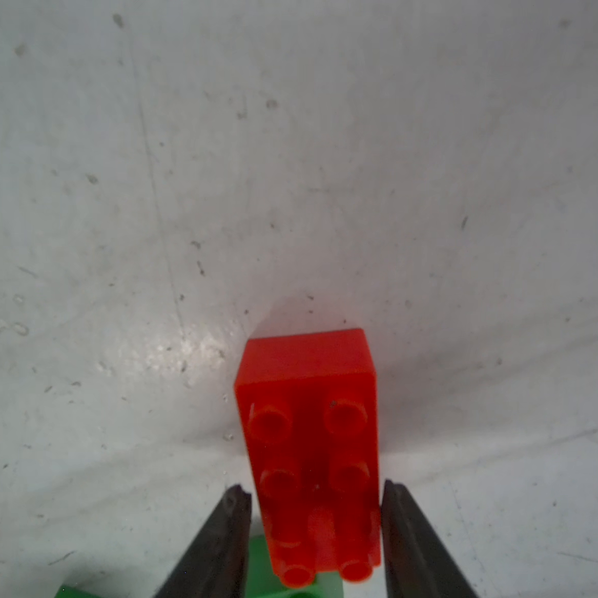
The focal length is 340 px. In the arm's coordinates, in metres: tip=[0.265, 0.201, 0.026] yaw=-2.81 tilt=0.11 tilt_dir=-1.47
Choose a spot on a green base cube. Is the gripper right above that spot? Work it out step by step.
Green base cube: at (328, 594)
Where the gripper would land: (320, 503)
Offset right in the image ≈ 0.004 m
Offset up in the image ≈ -0.038 m
Image right, in the arm's axes = (cos(yaw), sin(yaw)) = (cos(-2.81), sin(-2.81)) = (-0.946, -0.326)
Image up, in the arm's axes = (-sin(yaw), cos(yaw)) = (0.326, -0.946)
Move = offset right × image right + offset up × image up = 0.004 × (-0.946, -0.326) + (-0.038) × (0.326, -0.946) = (-0.016, 0.035) m
Goal = tip + move = (0.265, 0.201) + (-0.016, 0.035) = (0.249, 0.236) m
Distance to move = √((-0.016)² + 0.035²) = 0.038 m
Lined up (within 0.02 m)? 0.038 ≥ 0.02, so no
